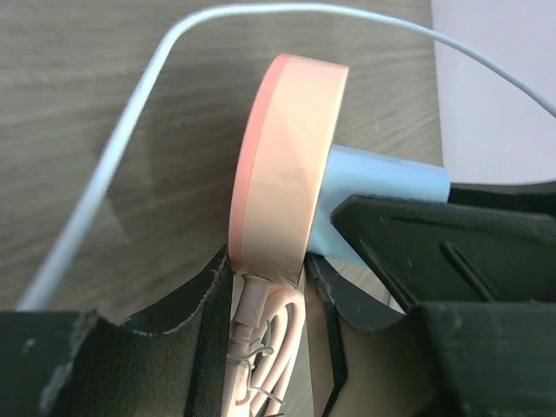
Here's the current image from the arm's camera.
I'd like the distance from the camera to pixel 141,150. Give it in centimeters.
approx. 14.6 centimeters

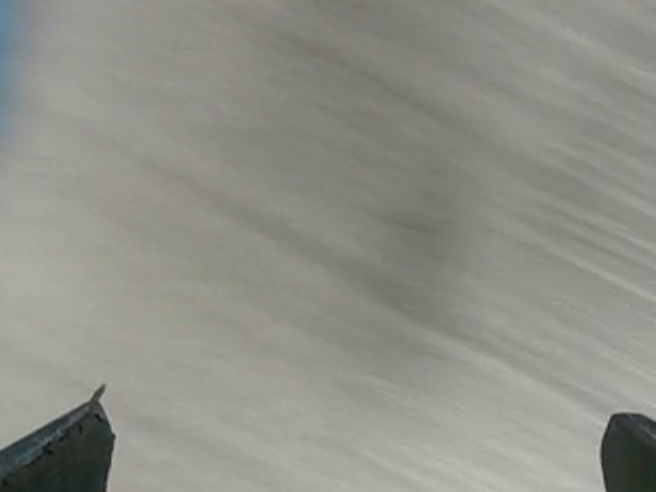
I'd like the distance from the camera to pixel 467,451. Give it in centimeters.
approx. 22.6 centimeters

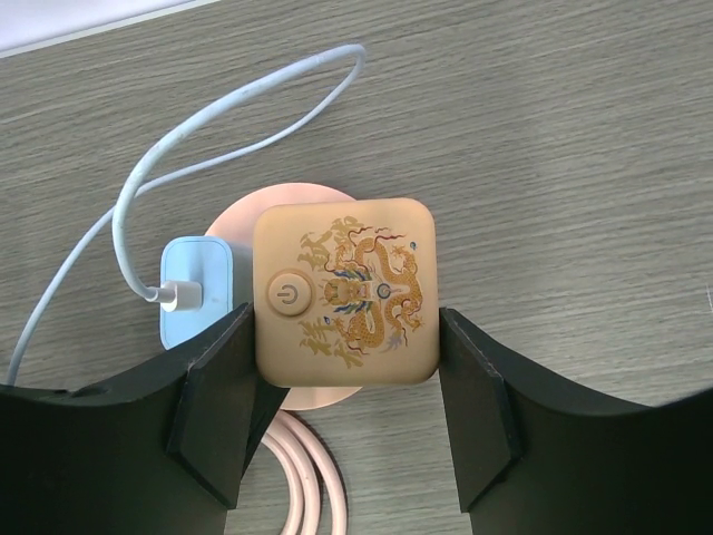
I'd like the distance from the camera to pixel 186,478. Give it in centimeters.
approx. 8.3 centimeters

